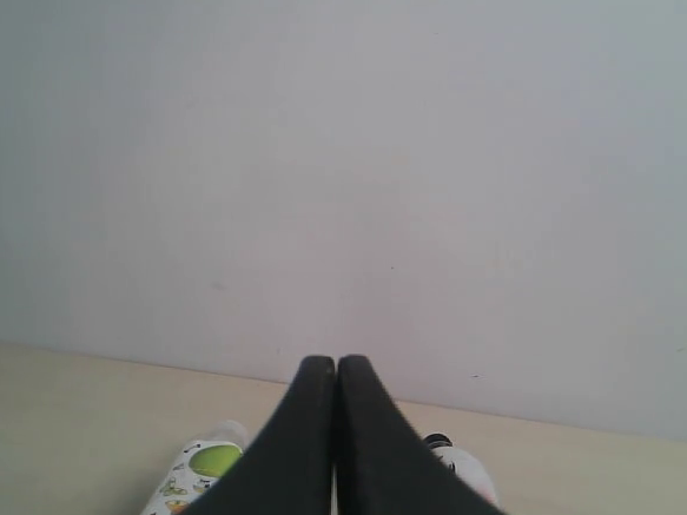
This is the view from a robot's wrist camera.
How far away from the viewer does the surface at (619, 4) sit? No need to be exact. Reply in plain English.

From the viewpoint of this photo, the surface at (619, 4) is 20 inches away.

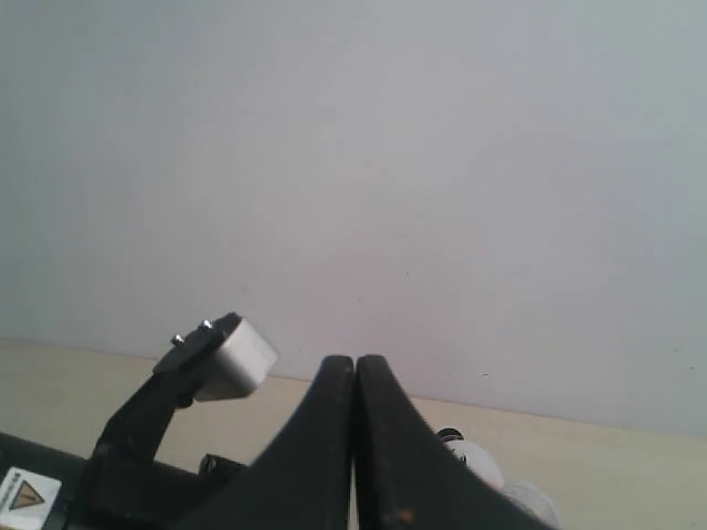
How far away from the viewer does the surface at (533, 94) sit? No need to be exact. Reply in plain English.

From the viewpoint of this photo, the surface at (533, 94) is 22 inches away.

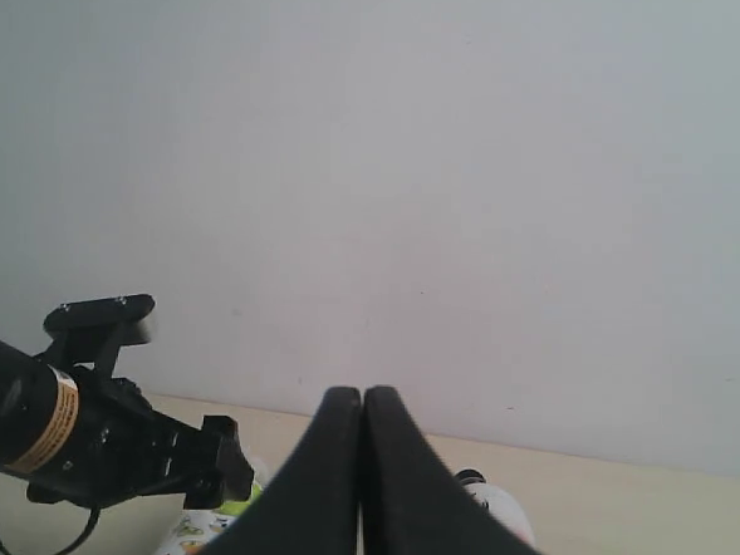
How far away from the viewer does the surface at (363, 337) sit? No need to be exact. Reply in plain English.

From the viewpoint of this photo, the surface at (363, 337) is 28 inches away.

